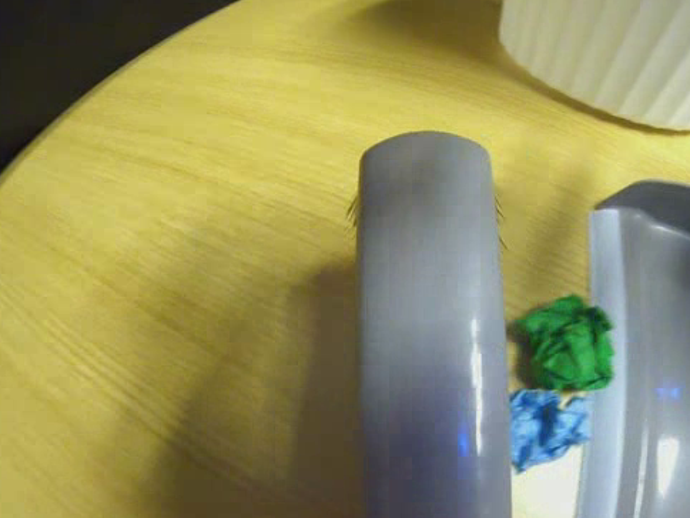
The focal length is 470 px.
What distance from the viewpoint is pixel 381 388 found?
99 mm

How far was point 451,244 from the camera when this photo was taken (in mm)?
112

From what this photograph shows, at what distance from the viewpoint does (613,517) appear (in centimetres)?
15.4

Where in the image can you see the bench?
[121,311]

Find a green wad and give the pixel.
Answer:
(568,343)

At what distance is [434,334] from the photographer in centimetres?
10.1

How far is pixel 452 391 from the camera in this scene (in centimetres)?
9.5

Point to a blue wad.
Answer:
[546, 427]

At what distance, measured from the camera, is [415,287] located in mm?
108

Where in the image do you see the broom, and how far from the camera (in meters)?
(432,367), 0.098 meters
